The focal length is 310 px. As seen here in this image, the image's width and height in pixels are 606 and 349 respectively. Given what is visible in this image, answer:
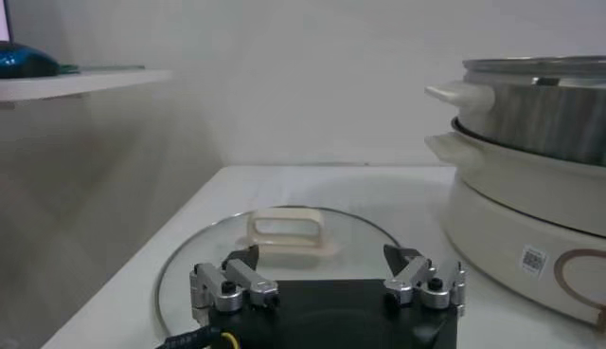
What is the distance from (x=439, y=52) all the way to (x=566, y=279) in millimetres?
475

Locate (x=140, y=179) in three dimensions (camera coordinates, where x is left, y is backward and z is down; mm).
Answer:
(388, -743, 0)

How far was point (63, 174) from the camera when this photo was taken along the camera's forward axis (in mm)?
746

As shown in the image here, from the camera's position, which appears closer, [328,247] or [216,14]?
[328,247]

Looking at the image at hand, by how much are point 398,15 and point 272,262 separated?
0.506m

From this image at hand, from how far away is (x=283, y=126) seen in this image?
2.223 feet

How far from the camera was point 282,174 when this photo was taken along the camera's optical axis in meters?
0.663

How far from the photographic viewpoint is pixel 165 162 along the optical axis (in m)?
0.724

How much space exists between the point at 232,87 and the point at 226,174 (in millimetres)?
182

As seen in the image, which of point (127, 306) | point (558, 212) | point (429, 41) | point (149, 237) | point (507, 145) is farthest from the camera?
point (149, 237)

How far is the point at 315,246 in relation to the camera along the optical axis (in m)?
0.345

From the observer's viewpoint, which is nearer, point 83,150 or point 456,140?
point 456,140

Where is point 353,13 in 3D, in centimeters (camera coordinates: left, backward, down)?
(-9.6, -58.9, -31.3)

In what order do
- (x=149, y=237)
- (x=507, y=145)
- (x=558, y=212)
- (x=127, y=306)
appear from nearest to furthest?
(x=558, y=212) → (x=507, y=145) → (x=127, y=306) → (x=149, y=237)

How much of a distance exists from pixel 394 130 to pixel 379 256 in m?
0.364

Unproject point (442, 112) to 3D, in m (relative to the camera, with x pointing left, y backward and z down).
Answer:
(-0.287, -0.640, -0.138)

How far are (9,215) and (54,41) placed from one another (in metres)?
0.475

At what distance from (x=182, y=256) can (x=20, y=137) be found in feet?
2.090

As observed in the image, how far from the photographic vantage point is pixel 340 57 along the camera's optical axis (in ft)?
2.029

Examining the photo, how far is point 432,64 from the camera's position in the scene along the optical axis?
1.997 feet

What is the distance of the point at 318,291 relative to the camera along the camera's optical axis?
0.520 feet

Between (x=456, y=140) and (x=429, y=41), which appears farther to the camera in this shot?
(x=429, y=41)

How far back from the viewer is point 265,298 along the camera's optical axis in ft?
0.478
